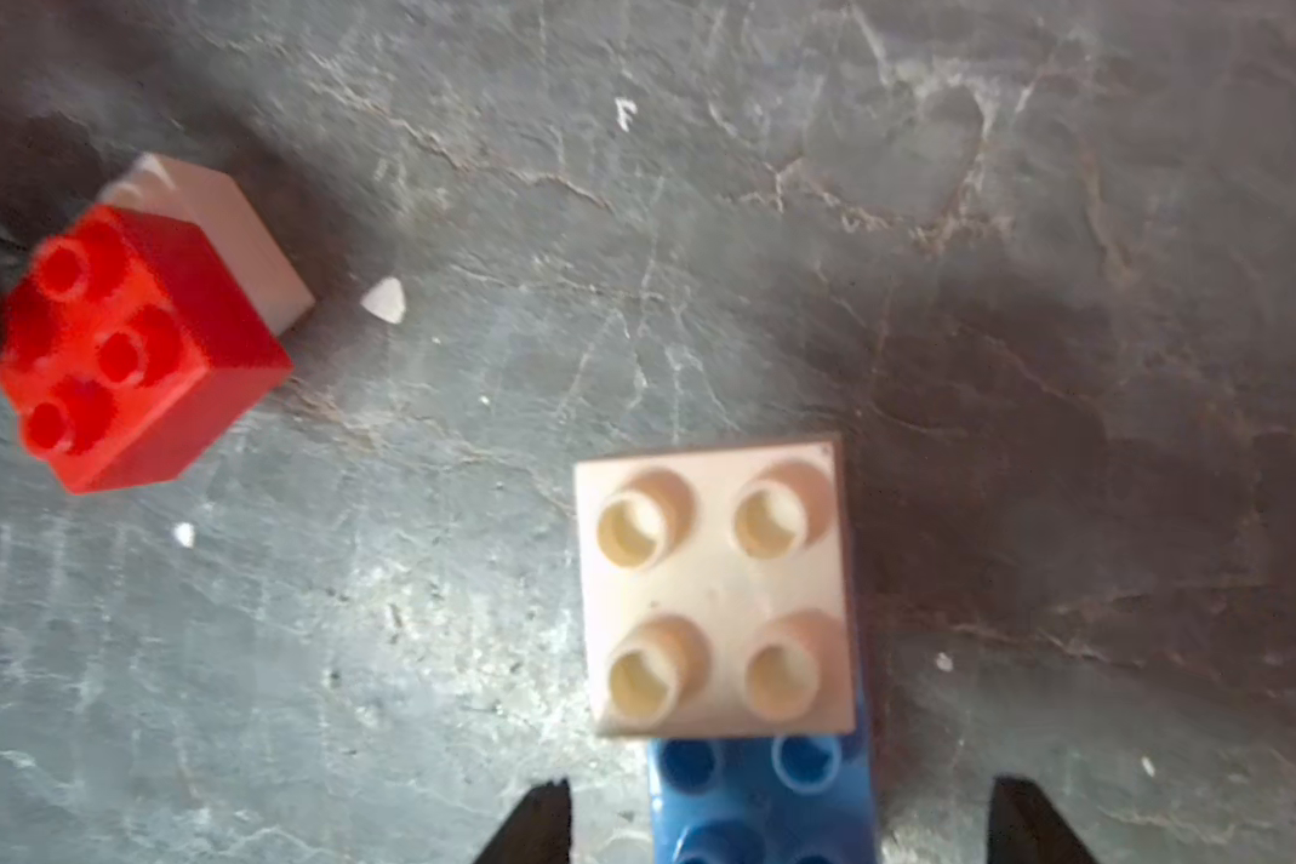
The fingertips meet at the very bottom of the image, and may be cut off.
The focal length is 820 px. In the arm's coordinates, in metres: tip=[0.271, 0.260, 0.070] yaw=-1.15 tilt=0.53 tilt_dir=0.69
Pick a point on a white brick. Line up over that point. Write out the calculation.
White brick: pixel (714, 587)
Spot straight below the gripper: (790, 785)
Gap right in the image ~ -0.007 m
Gap up in the image ~ 0.027 m
Image right, in the arm's axes = (cos(yaw), sin(yaw)) = (cos(-1.15), sin(-1.15)) = (0.408, -0.913)
Image up, in the arm's axes = (-sin(yaw), cos(yaw)) = (0.913, 0.408)
Move = gap right * image right + gap up * image up = -0.007 * (0.408, -0.913) + 0.027 * (0.913, 0.408) = (0.022, 0.017) m
Target = tip + move = (0.271, 0.260) + (0.022, 0.017) = (0.293, 0.277) m
Distance to move = sqrt(0.022**2 + 0.017**2) = 0.028 m
Lined up before moving (within 0.02 m)? 0.028 >= 0.02, so no
